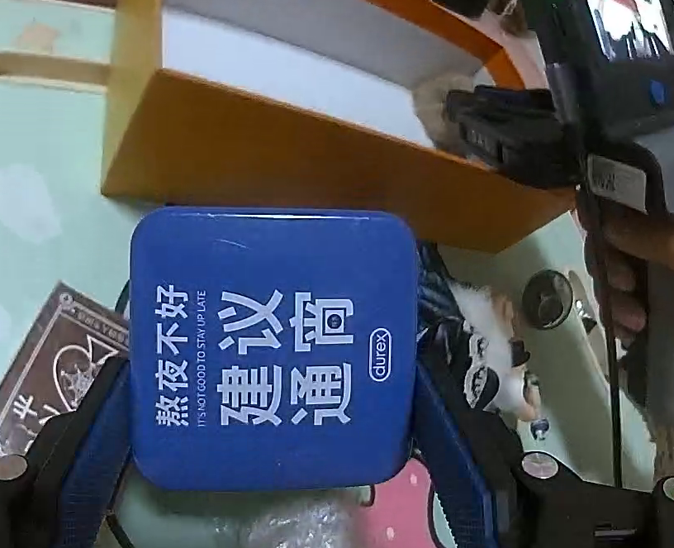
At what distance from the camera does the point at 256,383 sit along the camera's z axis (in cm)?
10.0

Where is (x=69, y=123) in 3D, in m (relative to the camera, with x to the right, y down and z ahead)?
(-0.103, -0.058, 0.172)

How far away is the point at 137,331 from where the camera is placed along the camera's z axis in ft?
0.316

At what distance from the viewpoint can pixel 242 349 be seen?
10.0 cm

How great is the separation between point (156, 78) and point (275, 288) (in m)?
0.072

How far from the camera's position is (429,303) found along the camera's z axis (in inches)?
6.91

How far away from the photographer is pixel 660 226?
0.160m

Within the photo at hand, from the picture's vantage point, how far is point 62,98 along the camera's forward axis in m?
0.174

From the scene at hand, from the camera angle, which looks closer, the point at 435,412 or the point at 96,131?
the point at 435,412

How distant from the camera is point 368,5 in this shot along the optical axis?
258mm

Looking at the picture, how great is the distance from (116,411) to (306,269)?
0.048 metres

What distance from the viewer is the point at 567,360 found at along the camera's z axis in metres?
0.297

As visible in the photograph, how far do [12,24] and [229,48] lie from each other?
10.9 centimetres

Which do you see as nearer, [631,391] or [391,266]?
[391,266]

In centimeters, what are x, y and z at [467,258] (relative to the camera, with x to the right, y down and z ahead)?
(7.3, -0.8, 27.6)

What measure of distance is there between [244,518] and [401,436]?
0.075 m

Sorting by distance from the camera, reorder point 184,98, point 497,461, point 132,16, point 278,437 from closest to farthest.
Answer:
1. point 497,461
2. point 278,437
3. point 184,98
4. point 132,16
